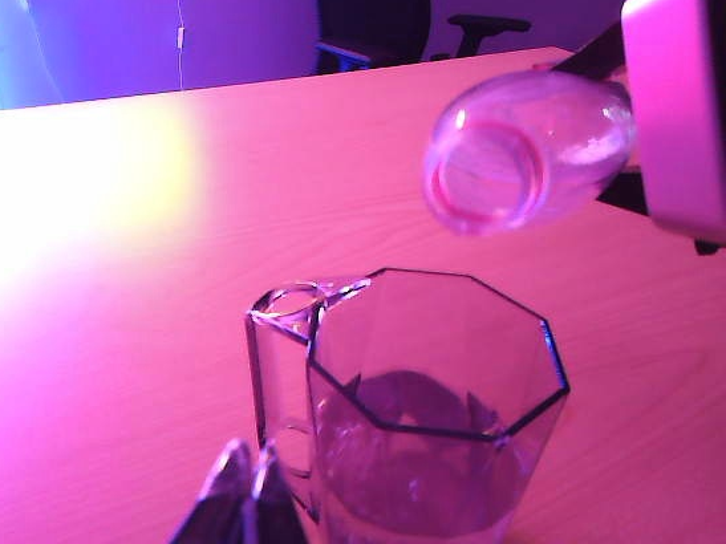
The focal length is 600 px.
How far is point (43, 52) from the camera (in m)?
1.71
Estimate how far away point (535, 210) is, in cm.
17.2
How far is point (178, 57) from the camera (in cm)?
188.1
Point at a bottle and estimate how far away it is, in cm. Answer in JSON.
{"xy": [532, 142], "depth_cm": 16.5}
